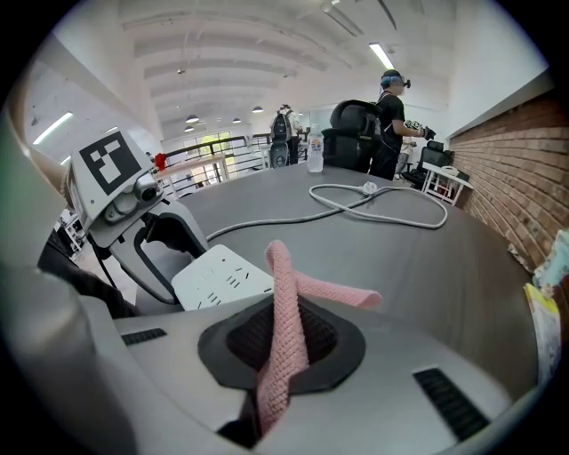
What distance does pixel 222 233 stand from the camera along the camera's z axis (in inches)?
9.48

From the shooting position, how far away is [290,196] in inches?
14.08

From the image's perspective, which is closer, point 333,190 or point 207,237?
point 207,237

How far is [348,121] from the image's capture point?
22.10 inches

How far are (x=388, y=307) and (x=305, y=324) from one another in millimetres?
115

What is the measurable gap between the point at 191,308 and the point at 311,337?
113 millimetres

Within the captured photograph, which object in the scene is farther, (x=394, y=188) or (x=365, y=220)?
(x=394, y=188)

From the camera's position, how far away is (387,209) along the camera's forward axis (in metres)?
0.28

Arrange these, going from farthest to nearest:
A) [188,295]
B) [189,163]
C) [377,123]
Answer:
[189,163]
[377,123]
[188,295]

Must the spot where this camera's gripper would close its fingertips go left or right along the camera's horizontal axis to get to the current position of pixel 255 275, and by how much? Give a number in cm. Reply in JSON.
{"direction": "left", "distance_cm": 2.5}

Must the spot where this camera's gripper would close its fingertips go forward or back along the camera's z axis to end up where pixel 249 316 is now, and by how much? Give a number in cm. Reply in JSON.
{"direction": "back", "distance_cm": 4.3}

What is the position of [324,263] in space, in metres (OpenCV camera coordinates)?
(0.053, 0.052, 0.175)

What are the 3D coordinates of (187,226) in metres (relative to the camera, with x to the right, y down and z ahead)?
(-0.136, 0.001, 0.160)

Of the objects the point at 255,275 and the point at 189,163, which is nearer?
the point at 255,275

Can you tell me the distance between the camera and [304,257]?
18.6 cm

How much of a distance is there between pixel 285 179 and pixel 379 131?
663mm

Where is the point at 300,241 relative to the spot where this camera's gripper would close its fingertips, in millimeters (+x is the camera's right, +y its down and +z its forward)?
(30, -27, 108)

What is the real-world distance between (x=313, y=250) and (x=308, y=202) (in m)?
0.16

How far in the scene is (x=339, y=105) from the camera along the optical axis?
52.0 centimetres

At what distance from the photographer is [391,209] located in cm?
28.1

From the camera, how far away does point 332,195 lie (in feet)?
1.17

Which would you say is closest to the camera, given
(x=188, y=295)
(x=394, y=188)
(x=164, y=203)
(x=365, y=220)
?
(x=188, y=295)

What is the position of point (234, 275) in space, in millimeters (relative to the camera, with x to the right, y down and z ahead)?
(-55, 54, 132)

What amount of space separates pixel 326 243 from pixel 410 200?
1.151ft

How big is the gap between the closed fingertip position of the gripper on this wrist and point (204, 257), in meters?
0.11

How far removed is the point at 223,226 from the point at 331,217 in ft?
0.73

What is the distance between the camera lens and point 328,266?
171 mm
